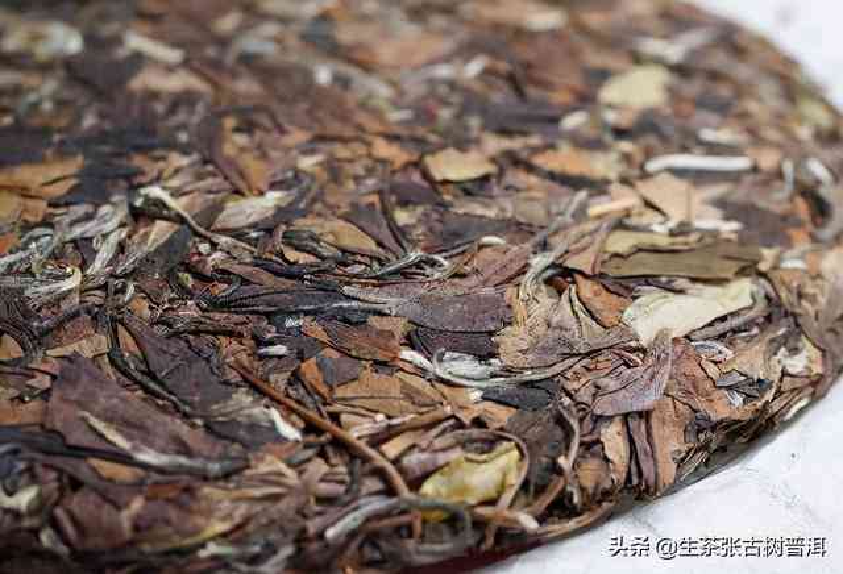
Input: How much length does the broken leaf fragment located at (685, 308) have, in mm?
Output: I'd guess 20 millimetres.
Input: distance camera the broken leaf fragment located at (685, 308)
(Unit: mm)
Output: It's roughly 250 millimetres from the lens.
